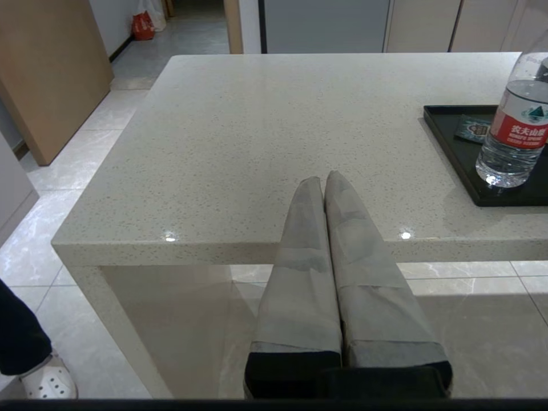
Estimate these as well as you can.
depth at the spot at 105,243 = 0.441 metres
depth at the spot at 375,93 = 0.729 metres
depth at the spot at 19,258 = 1.774 metres
